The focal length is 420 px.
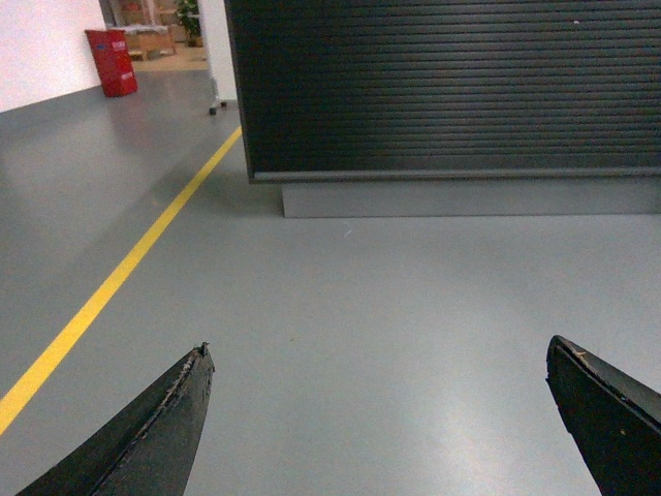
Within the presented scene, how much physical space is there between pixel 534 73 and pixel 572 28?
134 millimetres

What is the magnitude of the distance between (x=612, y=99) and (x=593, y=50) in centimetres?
15.6

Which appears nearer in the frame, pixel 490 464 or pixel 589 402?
pixel 589 402

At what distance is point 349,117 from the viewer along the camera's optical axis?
4.061 feet

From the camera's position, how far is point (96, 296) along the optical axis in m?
1.073

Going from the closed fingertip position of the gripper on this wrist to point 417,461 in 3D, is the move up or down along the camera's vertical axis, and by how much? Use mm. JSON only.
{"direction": "down", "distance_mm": 314}

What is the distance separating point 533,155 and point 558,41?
1.011 feet

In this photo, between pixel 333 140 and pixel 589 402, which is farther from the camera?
pixel 333 140

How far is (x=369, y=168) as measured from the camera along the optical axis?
1308 millimetres

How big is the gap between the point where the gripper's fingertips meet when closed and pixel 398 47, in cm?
120.9

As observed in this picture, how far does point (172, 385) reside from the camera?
0.083 metres

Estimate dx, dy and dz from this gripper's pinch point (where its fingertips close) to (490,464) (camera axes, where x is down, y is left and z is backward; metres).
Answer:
(0.315, -0.233, -0.568)

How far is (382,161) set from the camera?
1.292 m

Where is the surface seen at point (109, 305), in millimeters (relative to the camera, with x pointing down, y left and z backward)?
(124, 581, -1042)

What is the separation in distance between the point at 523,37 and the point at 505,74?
9.7cm

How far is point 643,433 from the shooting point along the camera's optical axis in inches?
2.79

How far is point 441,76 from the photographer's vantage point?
3.830 feet

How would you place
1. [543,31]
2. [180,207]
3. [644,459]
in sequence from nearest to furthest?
1. [644,459]
2. [543,31]
3. [180,207]

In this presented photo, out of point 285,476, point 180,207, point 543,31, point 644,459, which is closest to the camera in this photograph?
point 644,459

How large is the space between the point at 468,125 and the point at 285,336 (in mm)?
811

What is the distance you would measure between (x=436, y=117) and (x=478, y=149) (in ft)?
0.540

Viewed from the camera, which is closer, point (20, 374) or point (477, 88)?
point (20, 374)

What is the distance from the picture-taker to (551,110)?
1.196 m

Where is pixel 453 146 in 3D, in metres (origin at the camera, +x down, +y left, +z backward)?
(-0.334, -0.343, -1.258)

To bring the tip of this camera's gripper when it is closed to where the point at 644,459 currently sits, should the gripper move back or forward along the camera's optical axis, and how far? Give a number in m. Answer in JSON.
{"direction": "back", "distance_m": 0.029}

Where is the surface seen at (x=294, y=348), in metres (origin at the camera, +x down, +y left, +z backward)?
(0.200, 0.099, -0.899)

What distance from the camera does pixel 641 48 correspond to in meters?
1.112
